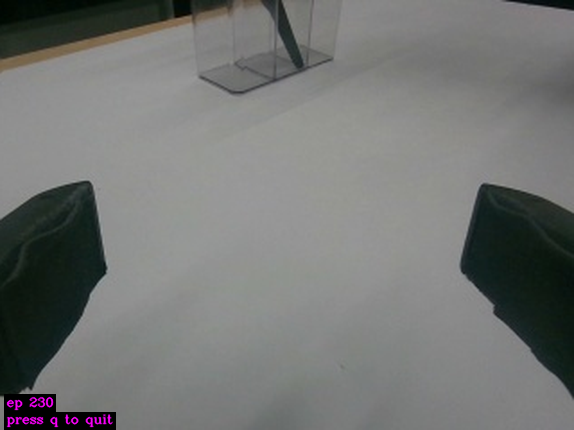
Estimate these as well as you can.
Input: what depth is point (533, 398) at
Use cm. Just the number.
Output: 14.5
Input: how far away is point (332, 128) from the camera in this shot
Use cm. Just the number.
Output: 29.2
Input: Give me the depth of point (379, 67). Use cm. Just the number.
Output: 38.7
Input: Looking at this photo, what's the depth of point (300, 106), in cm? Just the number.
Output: 31.5
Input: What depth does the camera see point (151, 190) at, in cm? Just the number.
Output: 22.5
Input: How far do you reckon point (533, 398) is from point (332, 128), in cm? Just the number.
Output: 20.3
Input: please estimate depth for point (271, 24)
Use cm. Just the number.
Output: 31.3
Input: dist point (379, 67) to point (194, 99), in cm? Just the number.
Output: 18.6
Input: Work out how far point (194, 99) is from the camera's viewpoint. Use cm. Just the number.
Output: 32.0
